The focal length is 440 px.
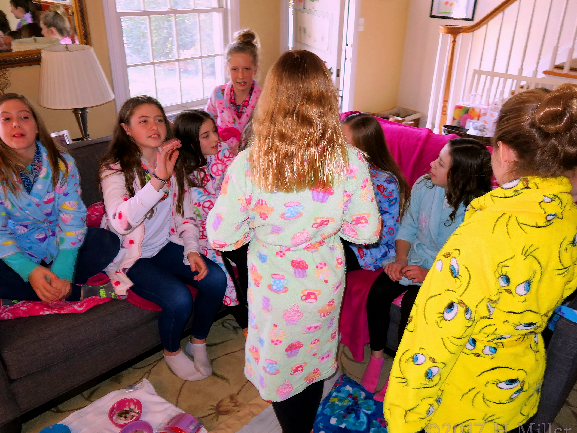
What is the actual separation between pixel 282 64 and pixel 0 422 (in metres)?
1.67

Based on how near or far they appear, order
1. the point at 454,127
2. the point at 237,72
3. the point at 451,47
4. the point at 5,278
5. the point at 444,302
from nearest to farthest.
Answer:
the point at 444,302 → the point at 5,278 → the point at 237,72 → the point at 454,127 → the point at 451,47

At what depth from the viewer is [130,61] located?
349 cm

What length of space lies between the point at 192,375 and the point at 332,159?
136cm

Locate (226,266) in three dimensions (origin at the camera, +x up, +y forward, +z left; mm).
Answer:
(-237, 2061, 293)

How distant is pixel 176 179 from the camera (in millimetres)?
2053

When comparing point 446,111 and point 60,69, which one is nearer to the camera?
point 60,69

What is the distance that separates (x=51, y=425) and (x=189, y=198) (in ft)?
3.57

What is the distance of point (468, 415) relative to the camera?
3.54 ft

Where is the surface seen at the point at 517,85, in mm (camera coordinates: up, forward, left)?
(1256, 4158, -2199)

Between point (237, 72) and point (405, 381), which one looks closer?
point (405, 381)

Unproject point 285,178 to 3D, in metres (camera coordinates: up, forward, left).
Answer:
(0.10, 1.11, 0.01)

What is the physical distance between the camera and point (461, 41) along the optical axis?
199 inches

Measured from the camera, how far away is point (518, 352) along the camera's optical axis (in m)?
1.04

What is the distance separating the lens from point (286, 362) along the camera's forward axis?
4.40 feet

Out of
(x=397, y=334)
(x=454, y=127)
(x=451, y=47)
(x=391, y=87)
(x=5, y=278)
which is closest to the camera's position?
(x=5, y=278)

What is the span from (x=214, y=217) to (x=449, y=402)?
77 cm

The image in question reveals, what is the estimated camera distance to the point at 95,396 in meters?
1.93

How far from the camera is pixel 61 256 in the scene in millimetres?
1813

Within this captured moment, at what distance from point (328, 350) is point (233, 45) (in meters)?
1.97

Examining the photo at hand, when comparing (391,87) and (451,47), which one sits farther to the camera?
(391,87)

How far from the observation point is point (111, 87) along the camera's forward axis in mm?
3071

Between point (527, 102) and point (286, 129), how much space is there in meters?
0.54
